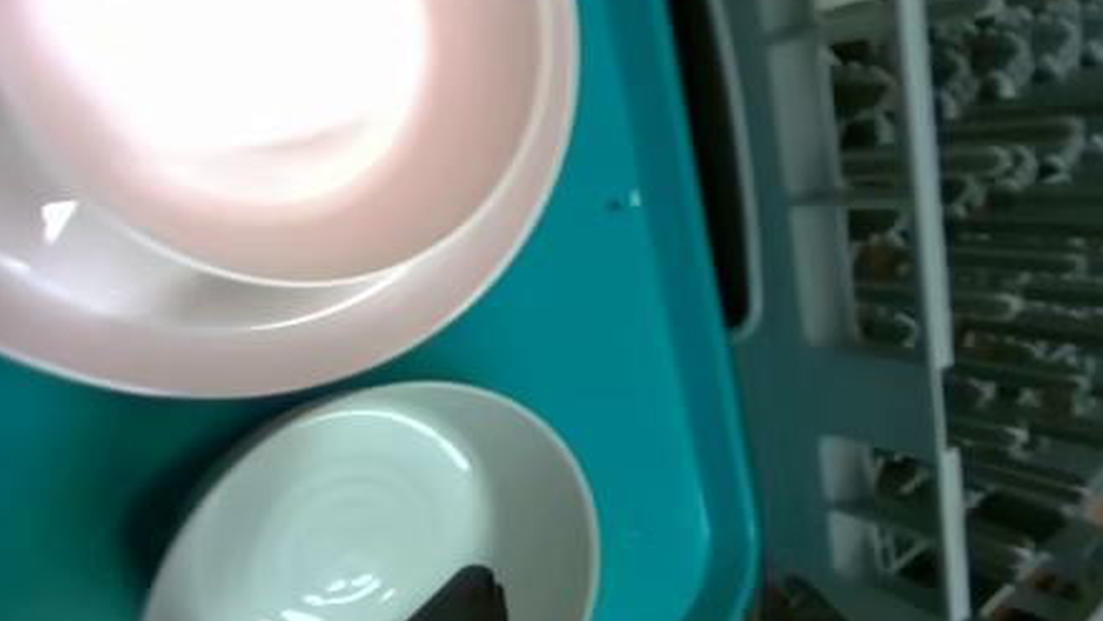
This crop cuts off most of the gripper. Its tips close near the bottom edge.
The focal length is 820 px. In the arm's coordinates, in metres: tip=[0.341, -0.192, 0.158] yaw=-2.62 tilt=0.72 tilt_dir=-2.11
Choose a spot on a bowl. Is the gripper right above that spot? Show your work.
Bowl: pixel (262, 31)
Spot straight below the gripper: (288, 391)
Offset right in the image ~ 0.002 m
Offset up in the image ~ 0.091 m
Image right, in the arm's axes = (cos(yaw), sin(yaw)) = (cos(-2.62), sin(-2.62)) = (-0.867, -0.498)
Image up, in the arm's axes = (-sin(yaw), cos(yaw)) = (0.498, -0.867)
Move = offset right * image right + offset up * image up = 0.002 * (-0.867, -0.498) + 0.091 * (0.498, -0.867) = (0.044, -0.080) m
Target = tip + move = (0.341, -0.192) + (0.044, -0.080) = (0.385, -0.272) m
Distance to move = sqrt(0.044**2 + (-0.080)**2) = 0.091 m
Lined up (within 0.02 m)? 0.091 >= 0.02, so no
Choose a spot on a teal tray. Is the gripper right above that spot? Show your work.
Teal tray: pixel (16, 476)
Spot straight below the gripper: (288, 391)
Offset right in the image ~ -0.057 m
Offset up in the image ~ -0.018 m
Image right, in the arm's axes = (cos(yaw), sin(yaw)) = (cos(-2.62), sin(-2.62)) = (-0.867, -0.498)
Image up, in the arm's axes = (-sin(yaw), cos(yaw)) = (0.498, -0.867)
Move = offset right * image right + offset up * image up = -0.057 * (-0.867, -0.498) + (-0.018) * (0.498, -0.867) = (0.040, 0.044) m
Target = tip + move = (0.341, -0.192) + (0.040, 0.044) = (0.381, -0.148) m
Distance to move = sqrt(0.040**2 + 0.044**2) = 0.059 m
Lined up (within 0.02 m)? 0.059 >= 0.02, so no
